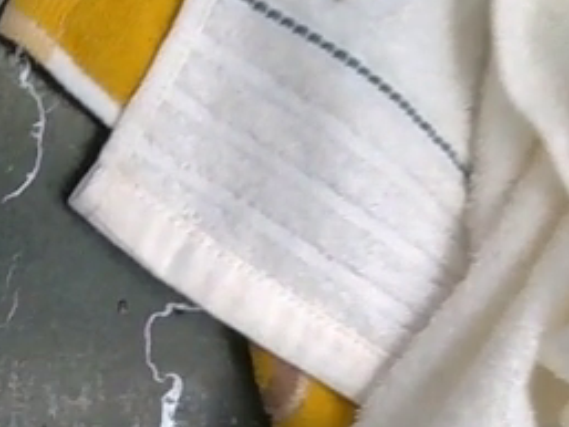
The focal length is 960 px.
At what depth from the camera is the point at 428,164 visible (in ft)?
0.84

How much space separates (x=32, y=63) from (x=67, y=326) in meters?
0.07

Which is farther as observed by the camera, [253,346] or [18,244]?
[253,346]

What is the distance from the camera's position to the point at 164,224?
0.23 metres

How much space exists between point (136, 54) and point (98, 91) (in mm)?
13

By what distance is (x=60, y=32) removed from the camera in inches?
8.68

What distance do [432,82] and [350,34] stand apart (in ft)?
0.09

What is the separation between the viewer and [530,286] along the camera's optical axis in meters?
0.25

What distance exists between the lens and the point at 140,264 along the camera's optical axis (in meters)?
0.24

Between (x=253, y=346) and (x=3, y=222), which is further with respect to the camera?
(x=253, y=346)

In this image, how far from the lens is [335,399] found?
0.840 feet

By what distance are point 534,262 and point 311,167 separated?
63 mm

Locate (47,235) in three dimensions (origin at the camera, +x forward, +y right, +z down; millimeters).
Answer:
(234, -59, 6)

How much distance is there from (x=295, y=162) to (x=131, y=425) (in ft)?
0.27

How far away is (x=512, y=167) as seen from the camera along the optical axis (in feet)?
0.87

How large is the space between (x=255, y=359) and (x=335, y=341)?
2.3cm

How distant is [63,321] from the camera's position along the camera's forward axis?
23.9cm

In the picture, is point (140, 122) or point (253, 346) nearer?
point (140, 122)

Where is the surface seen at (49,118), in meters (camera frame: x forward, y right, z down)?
(0.230, -0.057, -0.023)

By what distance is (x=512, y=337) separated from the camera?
0.24 meters

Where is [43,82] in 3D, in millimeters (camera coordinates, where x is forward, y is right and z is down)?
(228, -58, -31)
